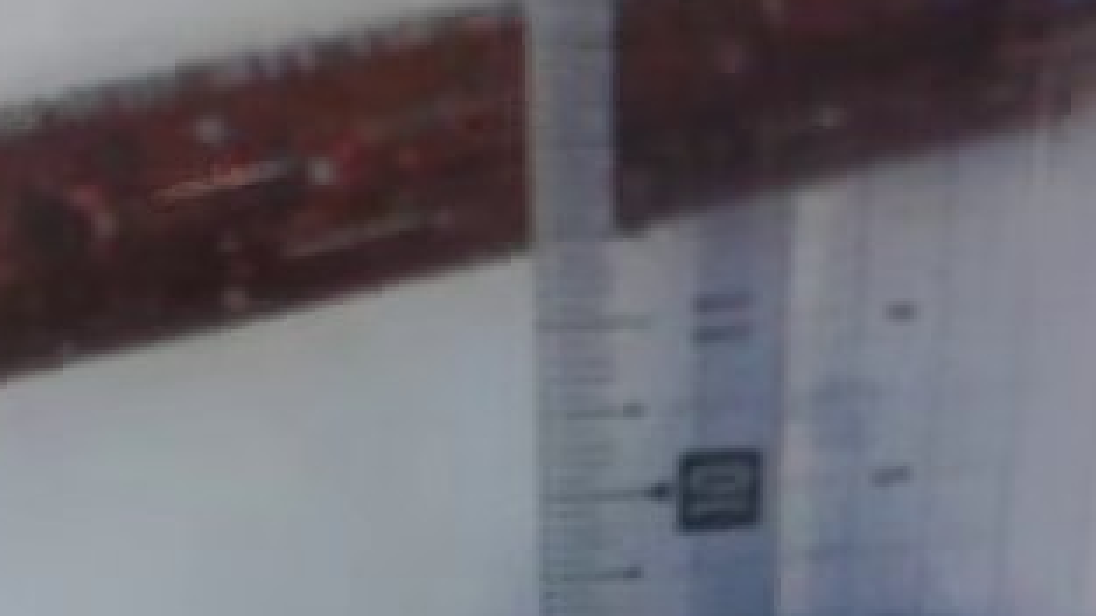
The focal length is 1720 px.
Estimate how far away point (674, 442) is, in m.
0.112
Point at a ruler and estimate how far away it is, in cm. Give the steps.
Pixel: (779, 379)
Edges: (544, 521), (1006, 521)
Apparent size = 1006 - 544 = 462 px
Actual size ~ 3.3 cm
Depth = focal length * actual size / apparent size = 1720 * 3.3 / 462 = 12.3 cm
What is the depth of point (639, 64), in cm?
9.8
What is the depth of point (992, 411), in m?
0.119
